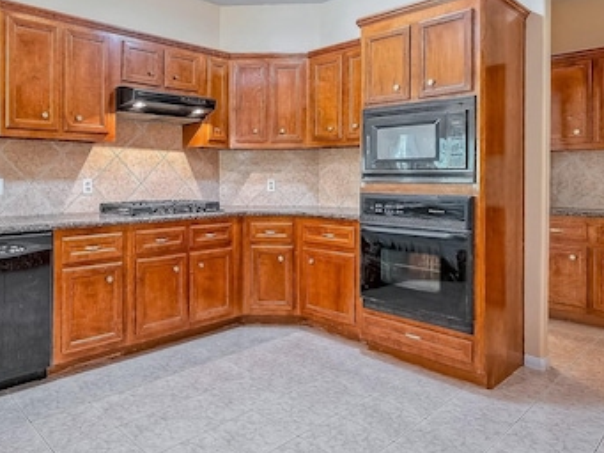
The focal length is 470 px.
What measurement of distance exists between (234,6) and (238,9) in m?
0.05

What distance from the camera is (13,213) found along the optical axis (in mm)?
2988

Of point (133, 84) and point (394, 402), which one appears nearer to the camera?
point (394, 402)

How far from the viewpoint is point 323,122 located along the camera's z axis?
403cm

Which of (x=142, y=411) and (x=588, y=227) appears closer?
(x=142, y=411)

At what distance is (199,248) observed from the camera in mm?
3437

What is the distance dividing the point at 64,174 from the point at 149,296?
3.67 feet

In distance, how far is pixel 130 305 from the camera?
3.02 meters

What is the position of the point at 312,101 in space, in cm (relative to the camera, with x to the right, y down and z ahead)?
(7, -109, 408)

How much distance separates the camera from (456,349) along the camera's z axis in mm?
3057

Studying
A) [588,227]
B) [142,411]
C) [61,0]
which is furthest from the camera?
[588,227]

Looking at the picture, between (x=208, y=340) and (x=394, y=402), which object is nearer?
(x=394, y=402)

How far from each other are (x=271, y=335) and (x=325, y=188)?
1430mm

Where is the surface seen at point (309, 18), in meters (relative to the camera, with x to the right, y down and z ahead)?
(0.05, -1.92, 4.26)

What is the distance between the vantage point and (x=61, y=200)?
325 centimetres

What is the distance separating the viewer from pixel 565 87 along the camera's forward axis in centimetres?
442

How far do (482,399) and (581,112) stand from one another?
9.03 feet

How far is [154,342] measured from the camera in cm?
328

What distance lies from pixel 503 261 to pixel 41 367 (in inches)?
111

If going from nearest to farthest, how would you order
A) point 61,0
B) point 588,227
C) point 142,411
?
point 142,411 → point 61,0 → point 588,227

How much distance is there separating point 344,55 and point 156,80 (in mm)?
1539

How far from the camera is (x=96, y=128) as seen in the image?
10.2 ft

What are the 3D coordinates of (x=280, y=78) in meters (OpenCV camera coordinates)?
(-0.20, -1.30, 4.08)
